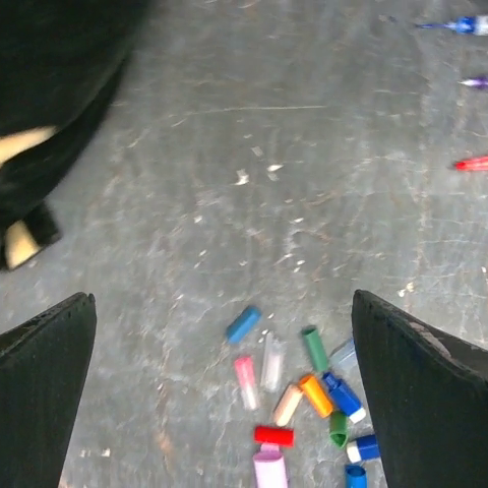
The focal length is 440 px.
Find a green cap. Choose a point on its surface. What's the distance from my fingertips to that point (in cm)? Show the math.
Where the fingertips would meet: at (221, 300), depth ≈ 14.9 cm
Green cap: at (314, 346), depth ≈ 32.5 cm
Forward = object depth - fingertip depth = 32.5 - 14.9 = 17.6 cm
Right of the fingertips ≈ 6.7 cm
Down from the fingertips ≈ 5.6 cm
Total distance = √(forward² + right² + down²) = √(17.6² + 6.7² + 5.6²) = 19.6 cm
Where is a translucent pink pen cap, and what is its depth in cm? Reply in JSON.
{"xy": [246, 361], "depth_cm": 33.8}
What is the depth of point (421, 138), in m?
0.297
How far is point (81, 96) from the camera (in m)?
0.242
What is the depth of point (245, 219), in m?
0.331
